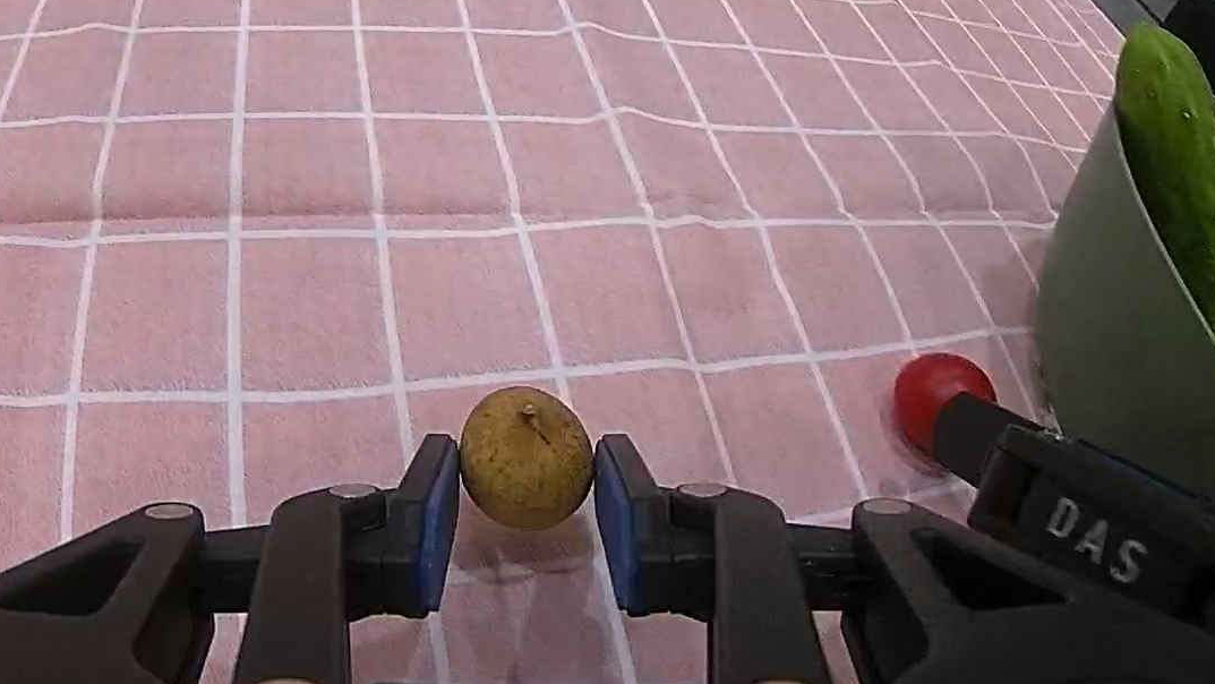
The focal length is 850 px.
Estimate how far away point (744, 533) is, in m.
0.10
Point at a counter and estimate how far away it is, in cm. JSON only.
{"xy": [307, 67], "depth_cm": 25.9}
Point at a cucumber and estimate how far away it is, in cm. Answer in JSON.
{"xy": [1179, 169], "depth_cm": 18.8}
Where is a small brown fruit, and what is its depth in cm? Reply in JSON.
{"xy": [528, 458], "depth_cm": 14.8}
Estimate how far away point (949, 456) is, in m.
0.18
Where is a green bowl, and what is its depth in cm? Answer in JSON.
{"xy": [1100, 282], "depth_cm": 20.0}
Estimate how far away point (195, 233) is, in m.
0.21
